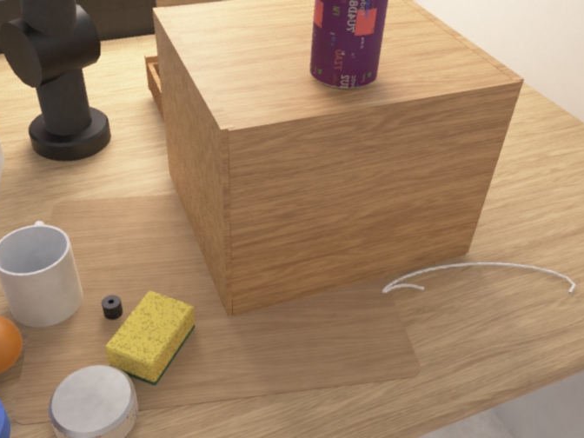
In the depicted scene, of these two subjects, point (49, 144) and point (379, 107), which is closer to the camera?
point (379, 107)

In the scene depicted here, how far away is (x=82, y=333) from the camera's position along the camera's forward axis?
0.71 metres

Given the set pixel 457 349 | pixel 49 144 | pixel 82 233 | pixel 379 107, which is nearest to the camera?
pixel 379 107

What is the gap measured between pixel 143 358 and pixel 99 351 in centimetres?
8.1

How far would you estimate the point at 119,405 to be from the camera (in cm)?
60.3

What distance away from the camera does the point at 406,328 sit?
2.444ft

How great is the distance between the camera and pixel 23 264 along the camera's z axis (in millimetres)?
744

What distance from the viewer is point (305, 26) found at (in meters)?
0.77

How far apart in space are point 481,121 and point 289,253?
26.7 centimetres

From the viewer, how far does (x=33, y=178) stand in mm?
939

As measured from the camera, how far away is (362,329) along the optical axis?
738 mm

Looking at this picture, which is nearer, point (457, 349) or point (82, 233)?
point (457, 349)

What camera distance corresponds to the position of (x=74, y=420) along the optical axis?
1.931 feet

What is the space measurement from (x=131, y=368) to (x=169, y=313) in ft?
0.24

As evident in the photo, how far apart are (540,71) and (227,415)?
3.119 feet

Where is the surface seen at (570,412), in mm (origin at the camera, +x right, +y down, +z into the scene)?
(621, 431, 1363)

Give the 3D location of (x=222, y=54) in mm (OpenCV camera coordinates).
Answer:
(-79, -190, 697)

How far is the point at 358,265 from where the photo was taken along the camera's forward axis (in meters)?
0.77

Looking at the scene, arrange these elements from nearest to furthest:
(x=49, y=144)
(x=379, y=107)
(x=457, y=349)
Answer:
(x=379, y=107)
(x=457, y=349)
(x=49, y=144)

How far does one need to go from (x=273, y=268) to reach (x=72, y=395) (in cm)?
25.7

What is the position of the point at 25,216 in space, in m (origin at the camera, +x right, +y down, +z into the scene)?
(-0.384, -0.003, 0.869)

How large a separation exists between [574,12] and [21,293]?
3.396 feet

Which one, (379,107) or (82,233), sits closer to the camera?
(379,107)
